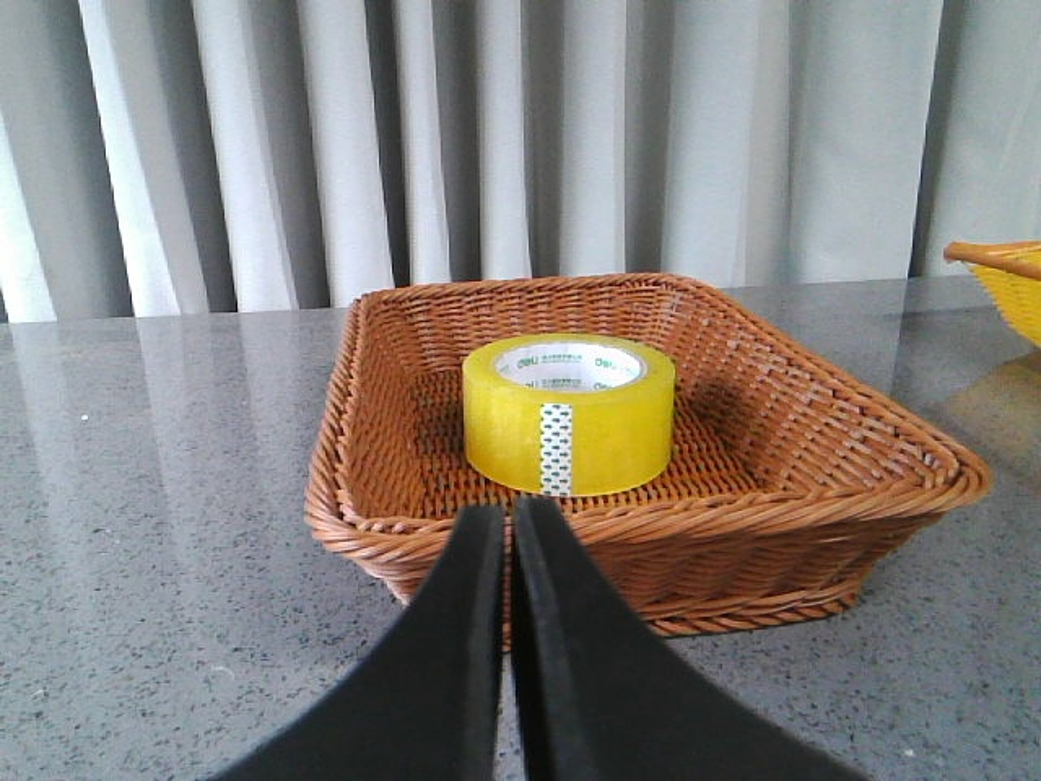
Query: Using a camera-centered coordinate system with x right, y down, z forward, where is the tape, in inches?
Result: (0.8, 1.0, 14.3)
